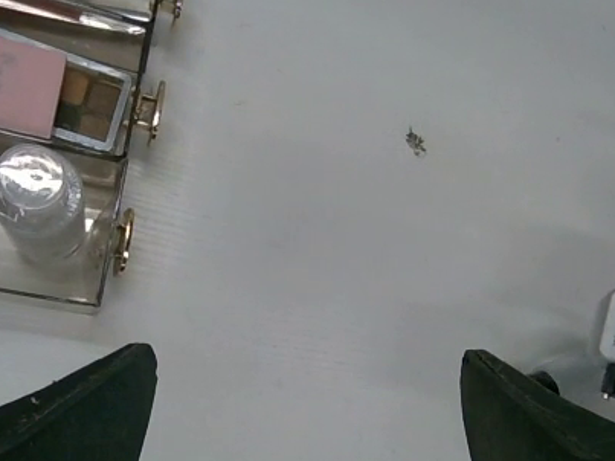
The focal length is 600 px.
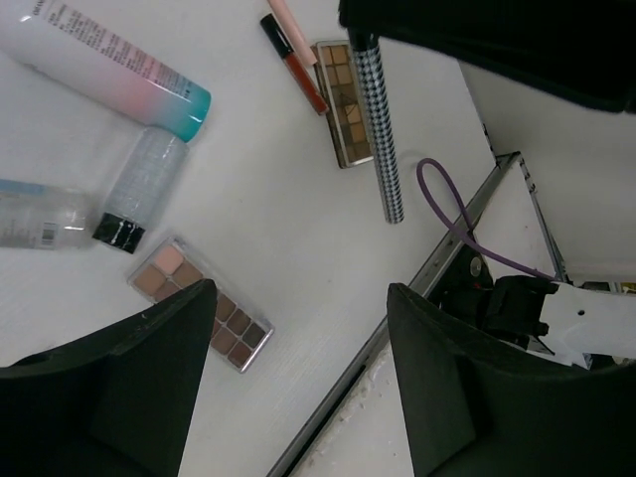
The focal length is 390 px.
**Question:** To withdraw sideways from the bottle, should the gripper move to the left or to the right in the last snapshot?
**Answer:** right

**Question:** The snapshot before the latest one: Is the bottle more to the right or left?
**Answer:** left

